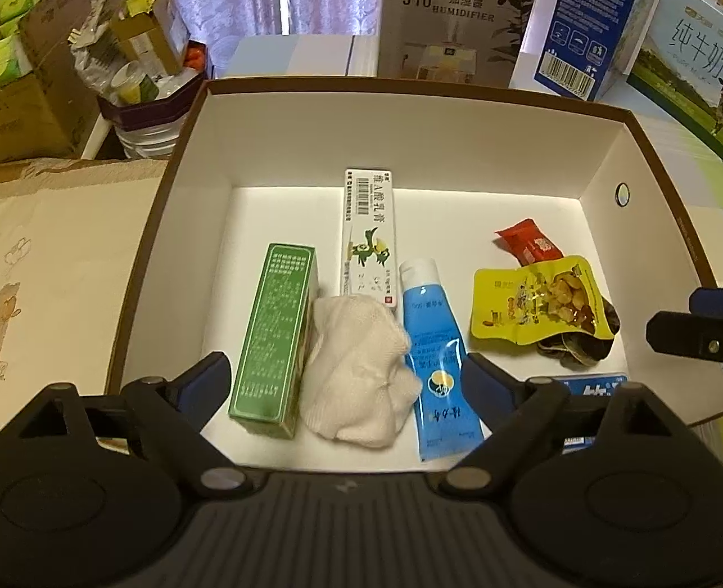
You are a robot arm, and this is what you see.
Operator: please estimate depth for pixel (593, 163)
A) 990 millimetres B) 568 millimetres C) 326 millimetres
Robot: C
Operator: Which is the more distant of pixel (52, 171) and pixel (222, 20)?
A) pixel (222, 20) B) pixel (52, 171)
Robot: A
Operator: Can you estimate how far pixel (423, 188) is from pixel (158, 413)?
A) 131 millimetres B) 206 millimetres C) 323 millimetres D) 84 millimetres
Robot: C
Operator: What depth would a depth sensor at the camera report for pixel (423, 188)?
A) 240 millimetres B) 551 millimetres C) 363 millimetres D) 158 millimetres
Robot: C
Operator: i need the depth for pixel (667, 218)
A) 244 millimetres B) 114 millimetres
Robot: A
Operator: Of pixel (588, 121) and pixel (158, 413), which one is farther from the camera?
A) pixel (588, 121) B) pixel (158, 413)
Robot: A
Operator: Now find how far pixel (222, 20) is from pixel (52, 171).
A) 2553 millimetres B) 859 millimetres C) 1481 millimetres
Robot: B
Operator: Say how far pixel (588, 121) is from pixel (667, 218).
A) 156 millimetres B) 102 millimetres
Robot: B
